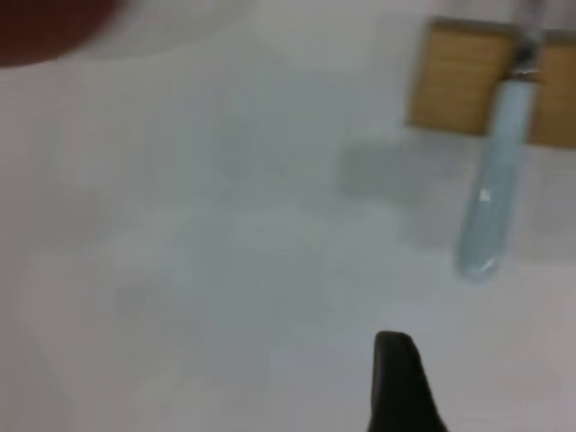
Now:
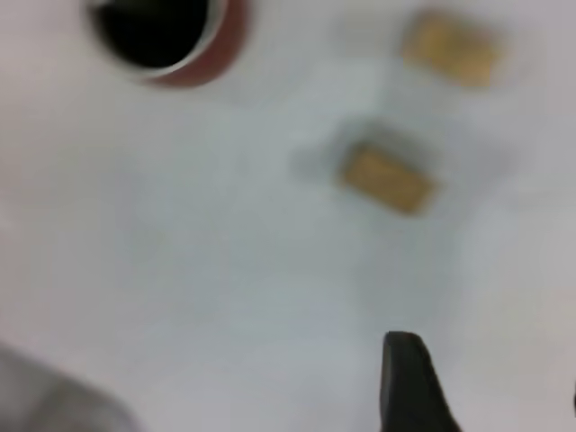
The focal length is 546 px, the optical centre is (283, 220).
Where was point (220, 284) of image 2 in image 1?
[277, 341]
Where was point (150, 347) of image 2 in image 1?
out of view
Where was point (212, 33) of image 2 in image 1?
out of view
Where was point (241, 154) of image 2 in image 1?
[232, 127]
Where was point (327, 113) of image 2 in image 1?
out of view
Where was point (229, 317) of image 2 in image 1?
[309, 386]
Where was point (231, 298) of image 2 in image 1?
[302, 358]
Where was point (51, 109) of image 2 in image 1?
out of view
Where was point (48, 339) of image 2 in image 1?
out of view
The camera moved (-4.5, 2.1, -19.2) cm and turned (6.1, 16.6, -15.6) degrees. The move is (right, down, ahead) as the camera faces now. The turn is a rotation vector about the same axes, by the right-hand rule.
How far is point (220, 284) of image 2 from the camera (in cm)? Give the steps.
In image 1: (277, 341)
Lens distortion: small
With the camera's turn undone = (277, 341) rotated by (-6.1, -16.6, 15.6) degrees = (68, 383)
Shift in x = 68 - 220 = -152 px
Pixels from centre = 68 - 283 = -215 px
Depth = (focal length · move right - pixels from centre · move ahead) / shift = (546 · (-4.5) - (-215) · (-19.2)) / (-152) = (-2457 - 4128) / (-152) = -6585 / (-152) = 43.3 cm
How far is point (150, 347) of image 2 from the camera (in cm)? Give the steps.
In image 1: out of view, so can't triangulate
Depth by eye ≈ 45.1 cm
